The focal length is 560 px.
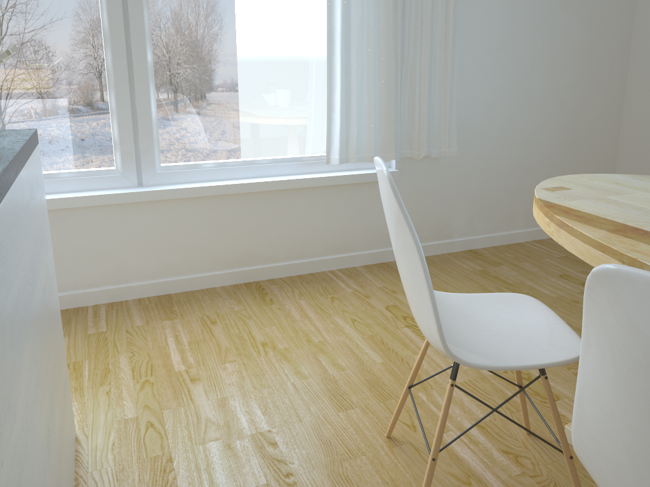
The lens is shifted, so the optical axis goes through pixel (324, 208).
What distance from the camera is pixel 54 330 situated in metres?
1.45

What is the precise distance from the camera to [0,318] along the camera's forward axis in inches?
30.6

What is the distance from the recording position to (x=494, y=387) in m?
2.00

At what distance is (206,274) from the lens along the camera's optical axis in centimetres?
287

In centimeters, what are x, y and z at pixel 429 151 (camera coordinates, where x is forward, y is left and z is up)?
(308, -57, 31)

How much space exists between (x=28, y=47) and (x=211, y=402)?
5.61 ft

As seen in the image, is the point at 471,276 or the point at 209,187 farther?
the point at 471,276

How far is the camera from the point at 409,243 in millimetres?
1218

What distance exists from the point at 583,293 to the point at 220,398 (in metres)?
1.89

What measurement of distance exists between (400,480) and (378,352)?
713 mm

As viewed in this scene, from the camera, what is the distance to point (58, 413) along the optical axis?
1333 mm

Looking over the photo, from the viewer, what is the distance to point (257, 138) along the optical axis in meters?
2.91

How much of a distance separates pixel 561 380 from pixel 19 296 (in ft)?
5.99

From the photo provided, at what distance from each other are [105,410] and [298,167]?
5.11 ft

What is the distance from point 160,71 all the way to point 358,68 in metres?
0.96

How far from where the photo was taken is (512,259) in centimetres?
331

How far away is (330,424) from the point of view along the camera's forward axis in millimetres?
1796

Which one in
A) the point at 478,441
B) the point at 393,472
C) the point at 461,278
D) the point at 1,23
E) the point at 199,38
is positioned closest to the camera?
the point at 393,472

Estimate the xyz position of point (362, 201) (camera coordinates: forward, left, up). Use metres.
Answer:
(3.13, -0.21, 0.04)

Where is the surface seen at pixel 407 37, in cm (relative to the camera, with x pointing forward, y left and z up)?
(290, -43, 88)

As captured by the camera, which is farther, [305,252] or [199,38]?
[305,252]

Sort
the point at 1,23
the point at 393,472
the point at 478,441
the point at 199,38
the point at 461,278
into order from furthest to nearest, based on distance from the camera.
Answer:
1. the point at 461,278
2. the point at 199,38
3. the point at 1,23
4. the point at 478,441
5. the point at 393,472

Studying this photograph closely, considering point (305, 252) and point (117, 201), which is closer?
point (117, 201)
